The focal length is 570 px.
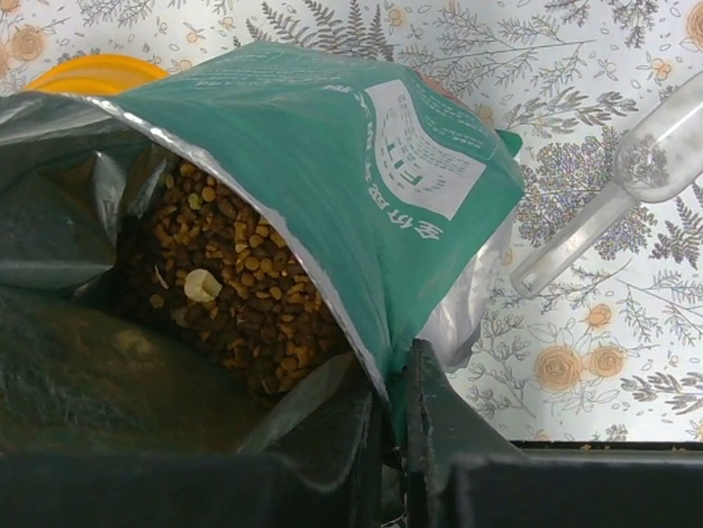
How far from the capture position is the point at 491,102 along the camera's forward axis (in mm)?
461

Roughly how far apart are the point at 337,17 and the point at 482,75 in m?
0.130

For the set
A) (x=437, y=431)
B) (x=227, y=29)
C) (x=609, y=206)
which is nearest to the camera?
(x=437, y=431)

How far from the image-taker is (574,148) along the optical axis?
17.87 inches

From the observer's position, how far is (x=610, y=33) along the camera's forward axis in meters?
0.444

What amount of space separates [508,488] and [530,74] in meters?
0.476

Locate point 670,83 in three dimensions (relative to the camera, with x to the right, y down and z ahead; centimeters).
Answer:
(25.8, -14.6, 43.9)

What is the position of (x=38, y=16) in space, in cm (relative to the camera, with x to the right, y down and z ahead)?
(-26.8, -21.3, 51.4)

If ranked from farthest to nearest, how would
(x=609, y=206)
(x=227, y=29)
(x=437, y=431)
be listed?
(x=227, y=29)
(x=609, y=206)
(x=437, y=431)

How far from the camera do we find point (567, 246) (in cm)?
45.5

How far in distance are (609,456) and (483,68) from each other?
1.133ft

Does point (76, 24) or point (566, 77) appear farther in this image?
point (76, 24)

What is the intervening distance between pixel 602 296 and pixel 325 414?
0.424m

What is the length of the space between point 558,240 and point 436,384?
38.6cm

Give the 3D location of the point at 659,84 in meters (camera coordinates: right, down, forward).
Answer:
(0.249, -0.145, 0.441)

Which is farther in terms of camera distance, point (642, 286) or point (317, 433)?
point (642, 286)

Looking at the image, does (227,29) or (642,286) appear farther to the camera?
(227,29)

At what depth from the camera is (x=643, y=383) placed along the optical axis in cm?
45.8

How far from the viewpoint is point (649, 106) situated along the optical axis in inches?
17.43

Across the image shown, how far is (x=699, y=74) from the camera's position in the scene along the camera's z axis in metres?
0.433

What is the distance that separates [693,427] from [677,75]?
0.294 meters

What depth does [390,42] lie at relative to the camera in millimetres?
470

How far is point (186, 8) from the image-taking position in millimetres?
494
